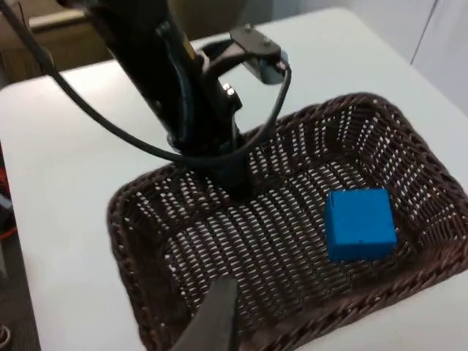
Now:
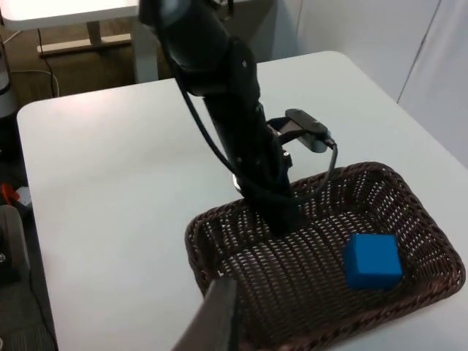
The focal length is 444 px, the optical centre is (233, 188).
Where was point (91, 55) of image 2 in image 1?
[84, 26]
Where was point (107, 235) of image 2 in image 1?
[94, 233]
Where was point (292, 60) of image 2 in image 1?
[292, 21]
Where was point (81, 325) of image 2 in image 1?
[67, 337]
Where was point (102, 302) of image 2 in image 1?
[90, 310]
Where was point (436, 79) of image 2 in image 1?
[455, 36]
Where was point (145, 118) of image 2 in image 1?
[132, 97]
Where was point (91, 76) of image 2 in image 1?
[85, 48]
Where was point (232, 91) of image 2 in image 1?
moved
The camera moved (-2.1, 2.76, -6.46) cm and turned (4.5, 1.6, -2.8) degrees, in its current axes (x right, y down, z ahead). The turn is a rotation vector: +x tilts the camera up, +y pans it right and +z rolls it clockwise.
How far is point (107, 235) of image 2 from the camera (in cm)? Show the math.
In image 1: (94, 233)
Lens distortion: small
Corrected for the turn = (94, 233) rotated by (-4.5, -1.6, 2.8) degrees = (76, 262)
Shift in x = 76 - 107 = -31 px
Pixels from centre = 76 - 233 = -157 px
Depth = (focal length · move right - pixels from centre · move ahead) / shift = (444 · (-2.1) - (-157) · (-6.46)) / (-31) = (-932.4 - 1014.22) / (-31) = -1946.62 / (-31) = 62.8 cm
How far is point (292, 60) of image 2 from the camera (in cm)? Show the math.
In image 1: (292, 21)
Lens distortion: small
Corrected for the turn = (292, 21) rotated by (-4.5, -1.6, 2.8) degrees = (285, 63)
Shift in x = 285 - 292 = -7 px, too small to triangulate
Estimated depth ≈ 97.4 cm
